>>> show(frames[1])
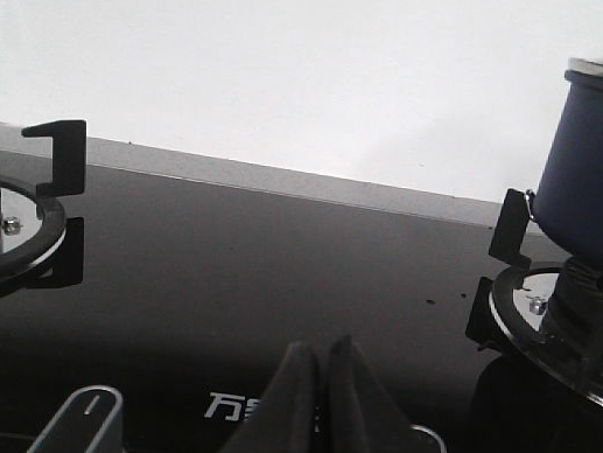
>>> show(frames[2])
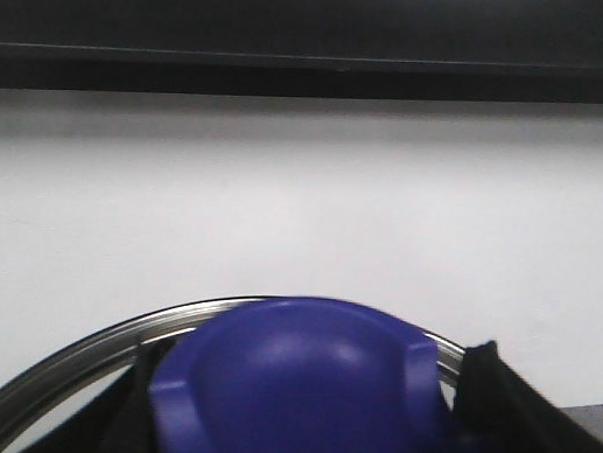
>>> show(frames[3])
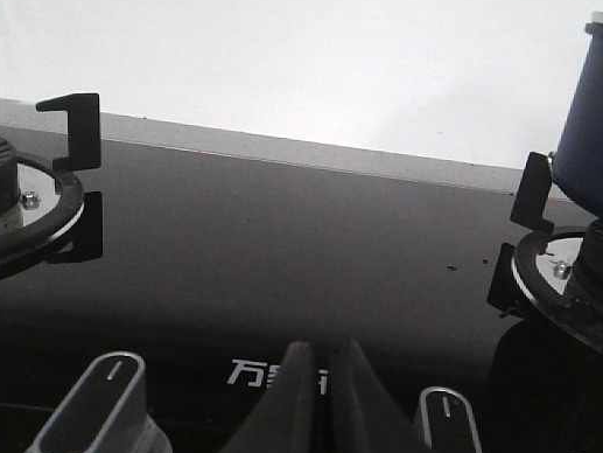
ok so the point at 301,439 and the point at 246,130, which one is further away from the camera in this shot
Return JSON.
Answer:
{"result": "point at 246,130"}
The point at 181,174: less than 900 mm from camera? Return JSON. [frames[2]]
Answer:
{"result": true}
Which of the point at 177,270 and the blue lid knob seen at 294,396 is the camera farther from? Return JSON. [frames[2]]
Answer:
{"result": "point at 177,270"}
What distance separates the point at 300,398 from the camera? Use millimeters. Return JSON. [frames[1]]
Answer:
{"result_mm": 88}
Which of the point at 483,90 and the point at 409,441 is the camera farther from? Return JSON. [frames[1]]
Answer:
{"result": "point at 483,90"}
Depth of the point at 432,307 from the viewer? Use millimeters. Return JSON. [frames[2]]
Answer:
{"result_mm": 457}
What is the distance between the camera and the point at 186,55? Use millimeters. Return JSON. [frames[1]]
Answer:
{"result_mm": 532}
